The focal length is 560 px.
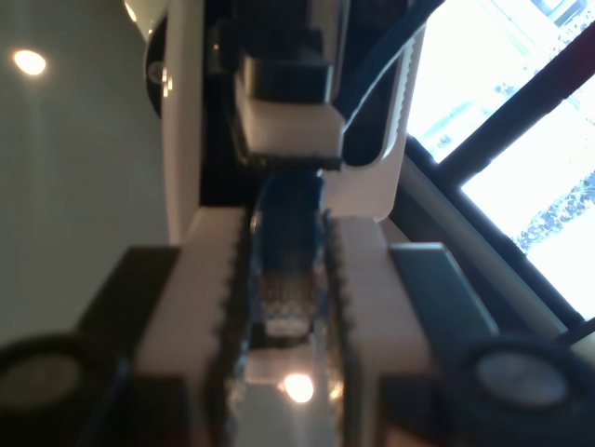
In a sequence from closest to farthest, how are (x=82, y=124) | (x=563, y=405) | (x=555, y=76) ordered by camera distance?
(x=563, y=405), (x=82, y=124), (x=555, y=76)

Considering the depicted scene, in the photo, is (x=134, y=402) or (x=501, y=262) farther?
(x=501, y=262)

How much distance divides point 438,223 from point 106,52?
53.71 inches

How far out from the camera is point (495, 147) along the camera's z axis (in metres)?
2.301

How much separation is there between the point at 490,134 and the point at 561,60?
0.365 meters

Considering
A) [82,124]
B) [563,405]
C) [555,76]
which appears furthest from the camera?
[555,76]

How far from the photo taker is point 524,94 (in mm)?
2239

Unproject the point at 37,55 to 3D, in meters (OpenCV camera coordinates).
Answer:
(-0.722, -0.480, 1.600)

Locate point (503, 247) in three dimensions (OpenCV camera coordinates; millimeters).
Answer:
(864, 83, 2363)

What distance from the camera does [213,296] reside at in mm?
88

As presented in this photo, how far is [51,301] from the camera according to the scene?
1.759 meters

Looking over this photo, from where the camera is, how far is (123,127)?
70.36 inches

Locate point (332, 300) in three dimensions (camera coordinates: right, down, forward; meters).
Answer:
(0.006, 0.012, 0.095)

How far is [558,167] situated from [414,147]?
69.3cm

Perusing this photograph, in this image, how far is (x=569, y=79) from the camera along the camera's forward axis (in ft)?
7.109

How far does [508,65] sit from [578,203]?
68.6 cm

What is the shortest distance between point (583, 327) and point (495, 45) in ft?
4.076

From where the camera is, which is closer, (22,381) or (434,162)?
(22,381)

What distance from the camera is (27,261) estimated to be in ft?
5.595

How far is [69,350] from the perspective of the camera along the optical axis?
0.076m

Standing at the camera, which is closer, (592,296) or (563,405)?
(563,405)

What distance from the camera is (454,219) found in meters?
2.271

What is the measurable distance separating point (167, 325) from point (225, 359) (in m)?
0.010
